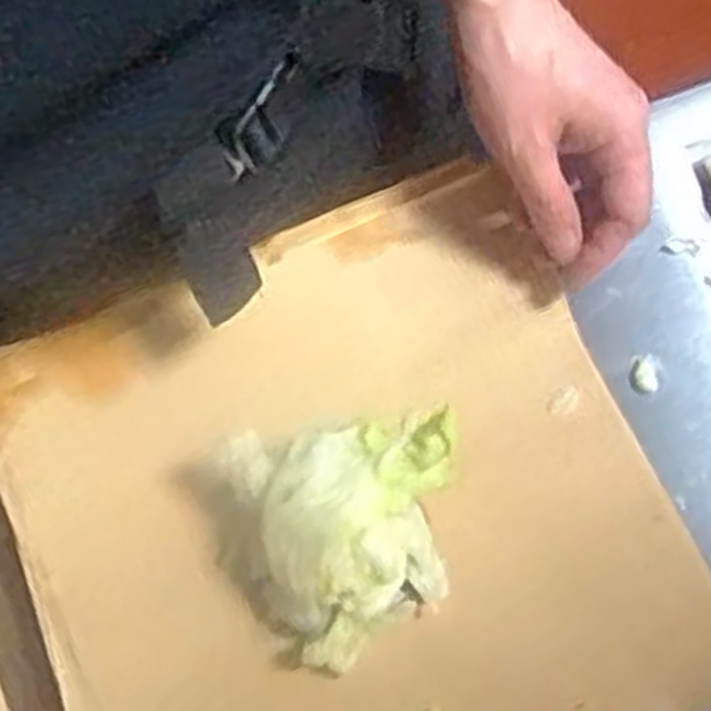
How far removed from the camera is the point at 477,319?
1.824 ft

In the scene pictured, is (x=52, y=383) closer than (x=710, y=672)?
No

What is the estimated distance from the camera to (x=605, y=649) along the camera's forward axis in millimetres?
486

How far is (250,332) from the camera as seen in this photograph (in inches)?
22.05

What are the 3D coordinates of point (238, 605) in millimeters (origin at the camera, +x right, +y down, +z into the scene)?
(-58, 126, 528)

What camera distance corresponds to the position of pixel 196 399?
55.5cm

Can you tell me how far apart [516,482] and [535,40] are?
0.214 metres

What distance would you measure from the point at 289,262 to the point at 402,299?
6.4 centimetres

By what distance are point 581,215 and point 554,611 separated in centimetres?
19.6

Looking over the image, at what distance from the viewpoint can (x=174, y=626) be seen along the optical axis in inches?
20.74

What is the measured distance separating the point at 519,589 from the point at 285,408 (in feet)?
0.505

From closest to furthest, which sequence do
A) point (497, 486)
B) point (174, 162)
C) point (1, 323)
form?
point (174, 162) → point (1, 323) → point (497, 486)

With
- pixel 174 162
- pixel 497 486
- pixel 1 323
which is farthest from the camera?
pixel 497 486

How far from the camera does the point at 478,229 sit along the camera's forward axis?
0.569 m

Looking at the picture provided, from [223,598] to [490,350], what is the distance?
0.616ft

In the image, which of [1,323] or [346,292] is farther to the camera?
[346,292]

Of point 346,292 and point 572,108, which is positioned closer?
point 572,108

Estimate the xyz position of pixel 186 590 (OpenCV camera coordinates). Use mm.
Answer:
(-84, 119, 532)

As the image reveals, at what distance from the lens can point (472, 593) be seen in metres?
0.510

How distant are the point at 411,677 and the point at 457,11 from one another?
1.031ft

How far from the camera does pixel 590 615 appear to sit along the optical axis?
493 mm

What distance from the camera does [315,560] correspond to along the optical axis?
0.464 meters

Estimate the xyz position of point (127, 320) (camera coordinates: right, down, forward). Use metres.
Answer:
(-0.119, -0.018, 0.565)
